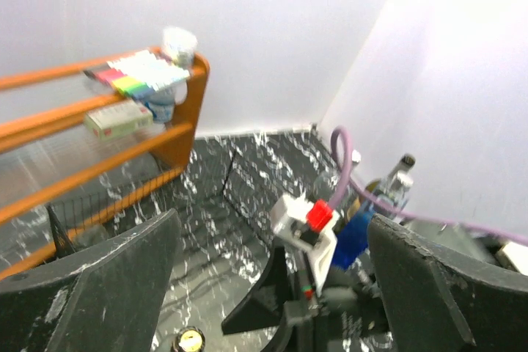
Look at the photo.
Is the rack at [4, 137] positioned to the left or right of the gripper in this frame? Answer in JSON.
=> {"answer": "left"}
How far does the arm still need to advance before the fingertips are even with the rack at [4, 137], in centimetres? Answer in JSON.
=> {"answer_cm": 17.8}
